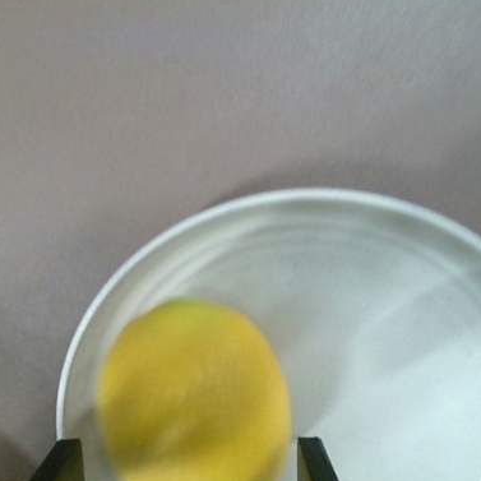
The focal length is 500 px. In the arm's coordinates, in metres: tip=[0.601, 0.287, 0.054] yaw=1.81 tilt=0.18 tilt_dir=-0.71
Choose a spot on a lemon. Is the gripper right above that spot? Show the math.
Lemon: at (192, 388)
Where the gripper would land: (201, 421)
Gap right in the image ≈ -0.003 m
Gap up in the image ≈ 0.012 m
Image right, in the arm's axes = (cos(yaw), sin(yaw)) = (cos(1.81), sin(1.81)) = (-0.237, 0.972)
Image up, in the arm's axes = (-sin(yaw), cos(yaw)) = (-0.972, -0.237)
Move = gap right × image right + gap up × image up = -0.003 × (-0.237, 0.972) + 0.012 × (-0.972, -0.237) = (-0.011, -0.006) m
New position = tip + move = (0.601, 0.287) + (-0.011, -0.006) = (0.590, 0.281) m
Distance to move = √((-0.011)² + (-0.006)²) = 0.013 m
Lined up (within 0.02 m)? 0.013 < 0.02, so yes
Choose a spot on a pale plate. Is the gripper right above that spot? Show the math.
Pale plate: at (430, 365)
Where the gripper would land: (201, 421)
Gap right in the image ≈ 0.087 m
Gap up in the image ≈ 0.016 m
Image right, in the arm's axes = (cos(yaw), sin(yaw)) = (cos(1.81), sin(1.81)) = (-0.237, 0.972)
Image up, in the arm's axes = (-sin(yaw), cos(yaw)) = (-0.972, -0.237)
Move = gap right × image right + gap up × image up = 0.087 × (-0.237, 0.972) + 0.016 × (-0.972, -0.237) = (-0.036, 0.081) m
New position = tip + move = (0.601, 0.287) + (-0.036, 0.081) = (0.565, 0.368) m
Distance to move = √((-0.036)² + 0.081²) = 0.089 m
Lined up (within 0.02 m)? 0.089 ≥ 0.02, so no
